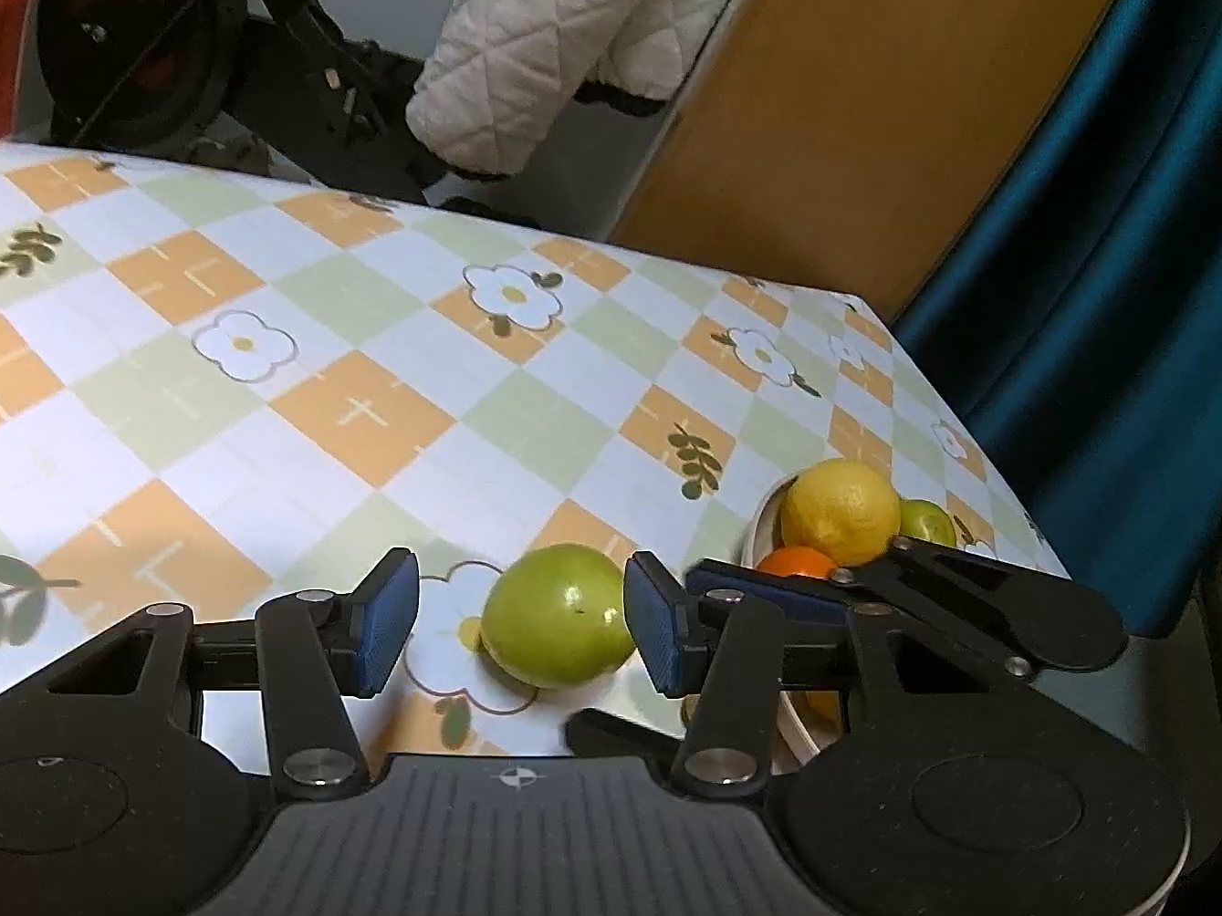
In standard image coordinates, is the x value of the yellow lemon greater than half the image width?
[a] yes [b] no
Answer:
[a] yes
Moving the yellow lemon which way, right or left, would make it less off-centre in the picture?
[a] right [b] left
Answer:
[b] left
